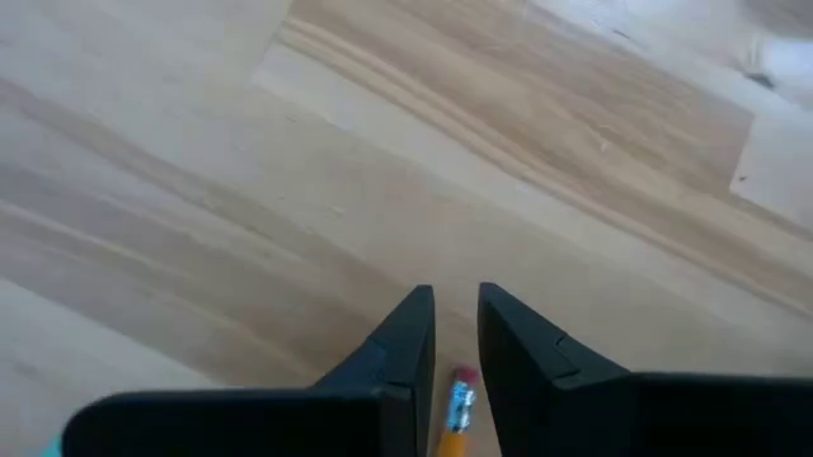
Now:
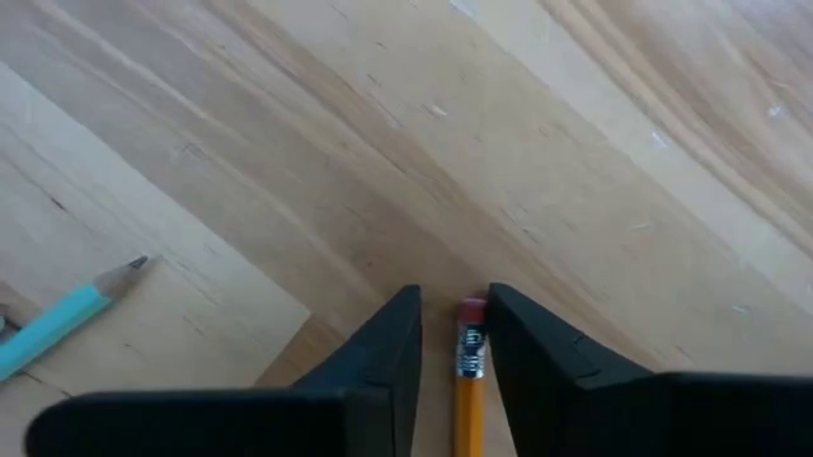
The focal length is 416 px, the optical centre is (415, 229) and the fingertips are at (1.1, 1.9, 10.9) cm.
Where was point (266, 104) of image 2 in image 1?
[192, 238]
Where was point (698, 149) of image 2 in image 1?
[554, 188]
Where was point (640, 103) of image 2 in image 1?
[498, 163]
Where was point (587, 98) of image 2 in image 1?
[458, 171]
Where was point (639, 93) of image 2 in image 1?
[495, 155]
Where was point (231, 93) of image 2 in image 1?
[163, 236]
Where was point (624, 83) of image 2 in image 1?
[481, 151]
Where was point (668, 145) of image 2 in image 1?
[532, 192]
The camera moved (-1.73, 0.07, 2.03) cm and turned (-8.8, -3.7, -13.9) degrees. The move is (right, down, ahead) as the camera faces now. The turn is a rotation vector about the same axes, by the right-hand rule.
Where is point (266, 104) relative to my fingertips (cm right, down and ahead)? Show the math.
Match in image 1: (192, 238)
Lens distortion: small
Corrected for the turn = (192, 238) rotated by (8.8, 3.7, 13.9) degrees = (234, 125)
Parallax in x = 234 - 266 = -32 px
Pixels from centre = 234 - 415 = -181 px
Depth = (focal length * move right - pixels from centre * move ahead) / parallax = (416 * (-1.73) - (-181) * 2.03) / (-32) = (-719.68 - (-367.43)) / (-32) = -352.25 / (-32) = 11.0 cm
Right of the camera = (x - centre x) * depth / focal length = (266 - 415) * 11.0 / 416 = -3.9 cm
Down from the camera = (y - centre y) * depth / focal length = (104 - 229) * 11.0 / 416 = -3.3 cm
Offset = (right, down, depth) - fingertips = (-3.9, -3.3, 11.0) - (1.1, 1.9, 10.9) = (-5.0, -5.2, 0.1) cm
Between the fingers? no
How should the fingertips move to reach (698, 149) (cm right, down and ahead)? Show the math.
Match in image 1: (554, 188)
Lens distortion: small
Corrected for the turn = (554, 188) rotated by (8.8, 3.7, 13.9) degrees = (602, 161)
Parallax in x = 602 - 698 = -96 px
Pixels from centre = 602 - 415 = 187 px
Depth = (focal length * move right - pixels from centre * move ahead) / parallax = (416 * (-1.73) - 187 * 2.03) / (-96) = (-719.68 - 379.61) / (-96) = -1099.29 / (-96) = 11.5 cm
Right of the camera = (x - centre x) * depth / focal length = (698 - 415) * 11.5 / 416 = 7.8 cm
Down from the camera = (y - centre y) * depth / focal length = (149 - 229) * 11.5 / 416 = -2.2 cm
Offset = (right, down, depth) - fingertips = (7.8, -2.2, 11.5) - (1.1, 1.9, 10.9) = (6.7, -4.1, 0.6) cm
Between the fingers? no
